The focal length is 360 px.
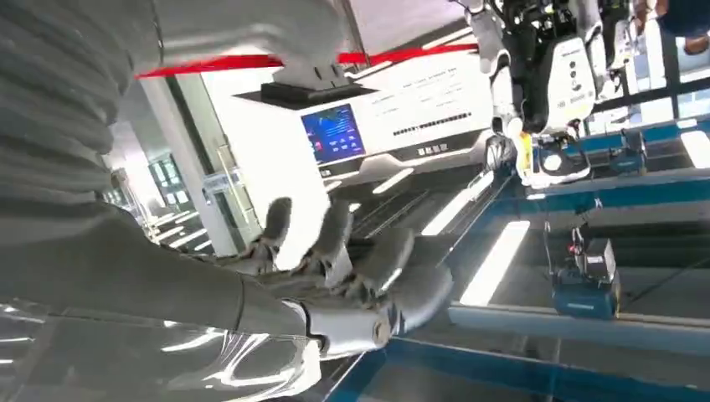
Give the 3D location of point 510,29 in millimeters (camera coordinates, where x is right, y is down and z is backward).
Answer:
(701, -789, -1630)

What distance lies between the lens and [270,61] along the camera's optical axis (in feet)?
4.201

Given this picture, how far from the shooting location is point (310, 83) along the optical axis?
1.229 m

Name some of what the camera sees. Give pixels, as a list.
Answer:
- blue screen (332, 135)

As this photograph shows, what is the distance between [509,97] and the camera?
5.264 feet

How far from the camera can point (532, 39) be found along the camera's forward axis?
159.6cm

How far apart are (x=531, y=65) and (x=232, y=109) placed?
243.5cm

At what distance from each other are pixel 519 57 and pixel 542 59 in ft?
0.322

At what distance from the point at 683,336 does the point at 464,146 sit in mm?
6105

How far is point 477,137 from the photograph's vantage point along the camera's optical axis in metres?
7.354

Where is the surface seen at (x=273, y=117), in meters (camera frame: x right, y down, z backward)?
(-0.808, -0.846, -3.558)

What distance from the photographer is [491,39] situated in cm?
154.2

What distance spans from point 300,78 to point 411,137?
6988mm

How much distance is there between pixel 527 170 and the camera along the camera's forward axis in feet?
6.008

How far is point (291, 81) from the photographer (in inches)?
49.43
